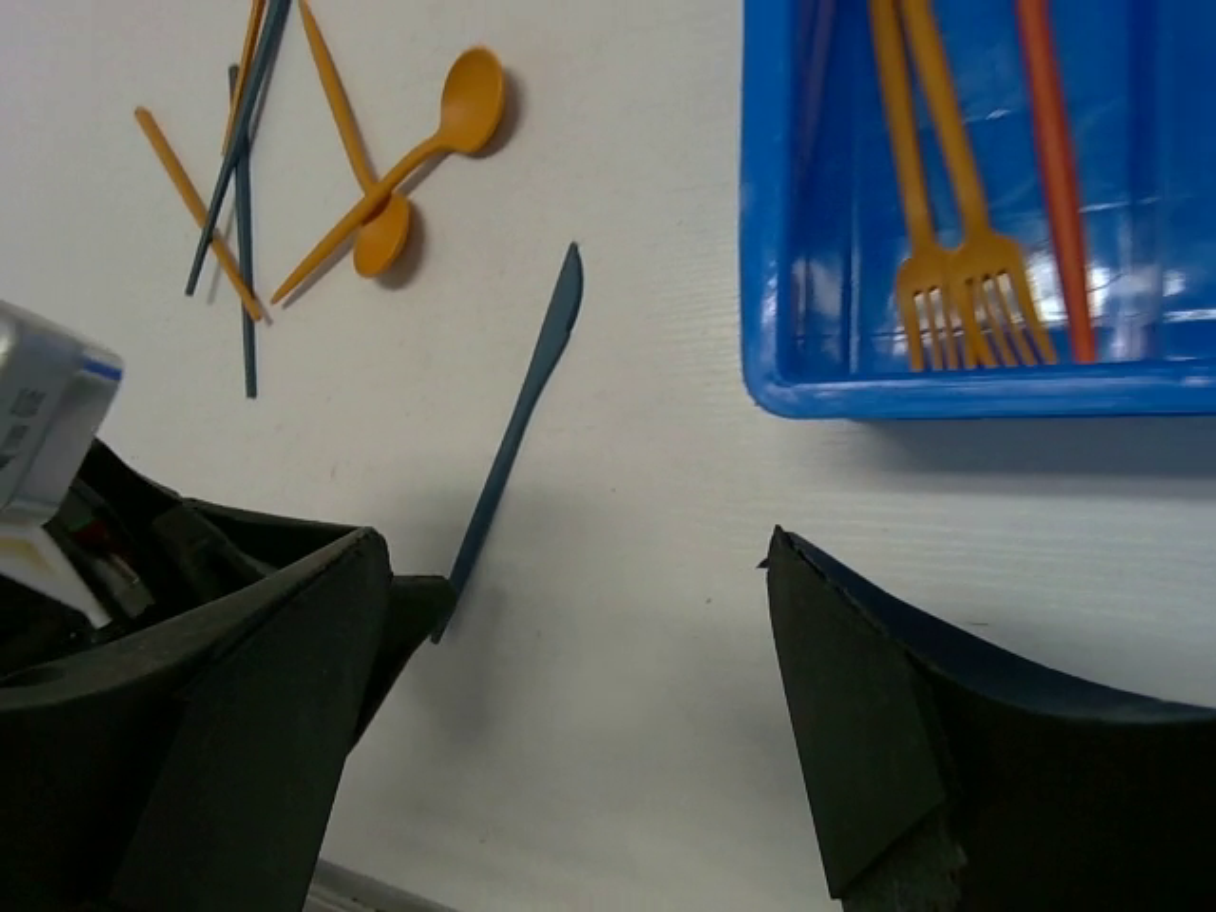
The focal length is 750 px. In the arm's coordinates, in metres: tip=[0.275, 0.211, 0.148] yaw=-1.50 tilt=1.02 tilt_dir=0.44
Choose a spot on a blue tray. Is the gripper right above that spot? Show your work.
Blue tray: at (821, 219)
Spot straight below the gripper: (785, 526)
Gap right in the image ≈ 0.024 m
Gap up in the image ≈ 0.094 m
Image right, in the arm's axes = (cos(yaw), sin(yaw)) = (cos(-1.50), sin(-1.50)) = (0.071, -0.997)
Image up, in the arm's axes = (-sin(yaw), cos(yaw)) = (0.997, 0.071)
Move = gap right × image right + gap up × image up = 0.024 × (0.071, -0.997) + 0.094 × (0.997, 0.071) = (0.095, -0.017) m
New position = tip + move = (0.275, 0.211) + (0.095, -0.017) = (0.370, 0.194) m
Distance to move = √(0.095² + (-0.017)²) = 0.097 m
Lined up (within 0.02 m)? 0.097 ≥ 0.02, so no
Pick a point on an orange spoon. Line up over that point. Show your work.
Orange spoon: at (475, 90)
Spot straight below the gripper: (785, 526)
Gap right in the image ≈ -0.131 m
Gap up in the image ≈ 0.187 m
Image right, in the arm's axes = (cos(yaw), sin(yaw)) = (cos(-1.50), sin(-1.50)) = (0.071, -0.997)
Image up, in the arm's axes = (-sin(yaw), cos(yaw)) = (0.997, 0.071)
Move = gap right × image right + gap up × image up = -0.131 × (0.071, -0.997) + 0.187 × (0.997, 0.071) = (0.177, 0.144) m
New position = tip + move = (0.275, 0.211) + (0.177, 0.144) = (0.452, 0.355) m
Distance to move = √(0.177² + 0.144²) = 0.228 m
Lined up before moving (within 0.02 m)? 0.228 ≥ 0.02, so no
